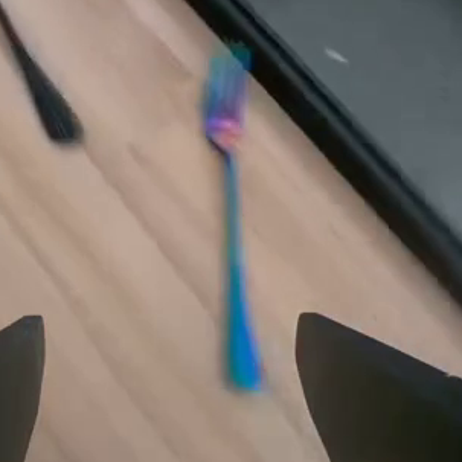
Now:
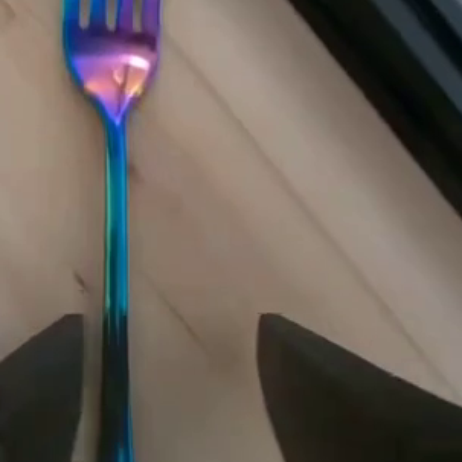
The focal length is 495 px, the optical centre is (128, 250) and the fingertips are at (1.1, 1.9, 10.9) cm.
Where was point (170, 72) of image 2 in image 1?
[249, 143]
